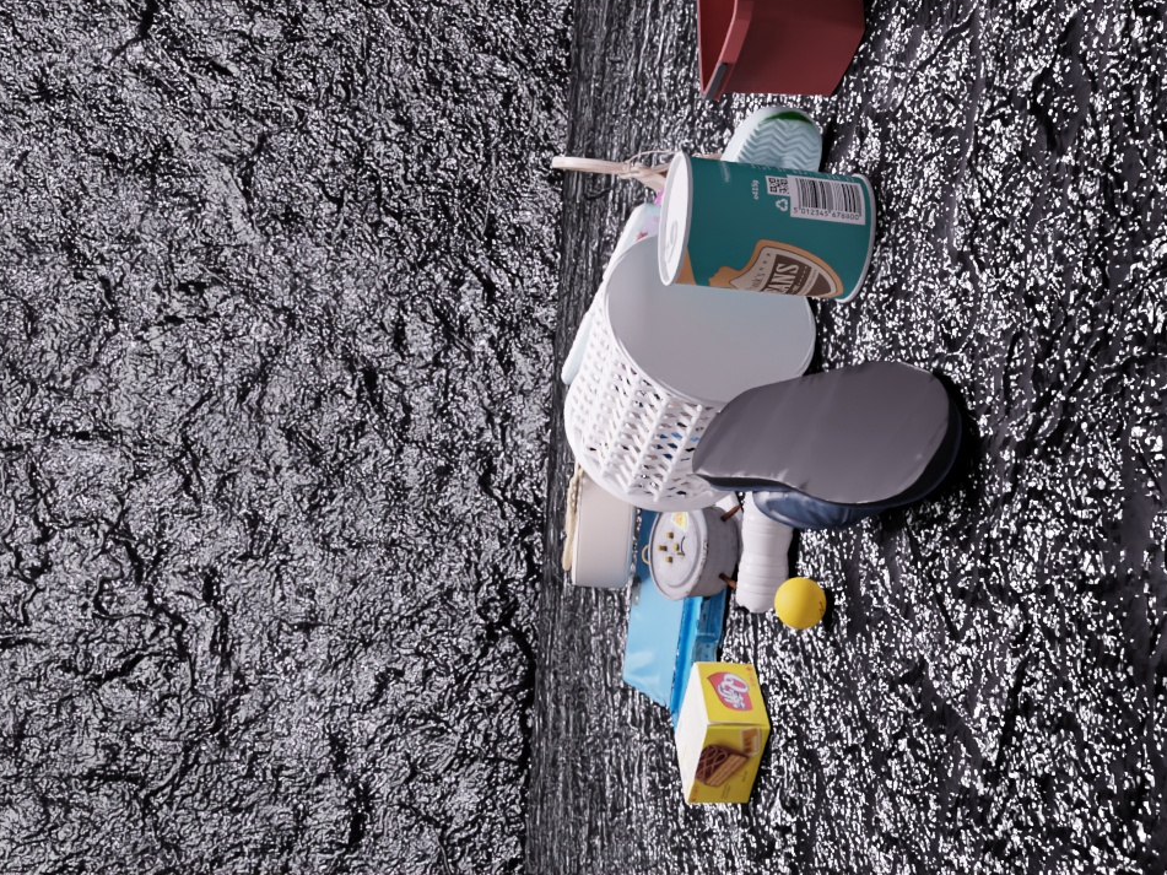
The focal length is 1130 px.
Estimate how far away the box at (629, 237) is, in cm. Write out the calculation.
Edges: (657, 203), (560, 378)
True span: about 20.0 cm
Span in the image = sqrt((657 - 560)^2 + (378 - 203)^2) = 200 px
Depth = focal length * true span / span in the image = 1130 * 20.0 / 200 = 113.0 cm
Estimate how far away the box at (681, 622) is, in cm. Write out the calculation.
Edges: (657, 513), (636, 689)
True span: about 19.6 cm
Span in the image = sqrt((657 - 636)^2 + (689 - 513)^2) = 177 px
Depth = focal length * true span / span in the image = 1130 * 19.6 / 177 = 125.1 cm
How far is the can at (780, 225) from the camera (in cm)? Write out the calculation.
Edges: (660, 216), (874, 238)
True span: about 16.6 cm
Span in the image = sqrt((874 - 660)^2 + (238 - 216)^2) = 215 px
Depth = focal length * true span / span in the image = 1130 * 16.6 / 215 = 87.2 cm
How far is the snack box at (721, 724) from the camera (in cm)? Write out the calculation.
Edges: (721, 662), (721, 803)
True span: about 13.1 cm
Span in the image = 803 - 662 = 141 px
Depth = focal length * true span / span in the image = 1130 * 13.1 / 141 = 105.0 cm
